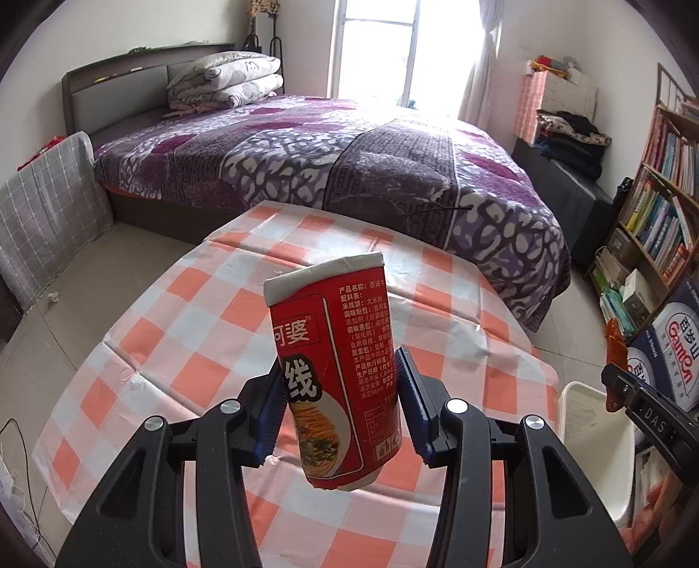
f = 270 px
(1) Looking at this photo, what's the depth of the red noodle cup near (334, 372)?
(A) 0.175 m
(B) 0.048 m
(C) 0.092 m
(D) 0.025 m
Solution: (C)
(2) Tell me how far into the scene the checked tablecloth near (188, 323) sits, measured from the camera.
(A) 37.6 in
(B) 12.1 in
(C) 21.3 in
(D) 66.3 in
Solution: (B)
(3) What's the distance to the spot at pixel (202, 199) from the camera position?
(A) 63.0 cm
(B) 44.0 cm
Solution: (A)
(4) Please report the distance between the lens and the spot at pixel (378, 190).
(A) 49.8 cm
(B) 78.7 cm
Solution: (A)
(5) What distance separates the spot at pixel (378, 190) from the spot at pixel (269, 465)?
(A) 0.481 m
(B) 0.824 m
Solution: (A)
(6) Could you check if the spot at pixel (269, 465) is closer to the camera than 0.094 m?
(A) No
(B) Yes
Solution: (A)
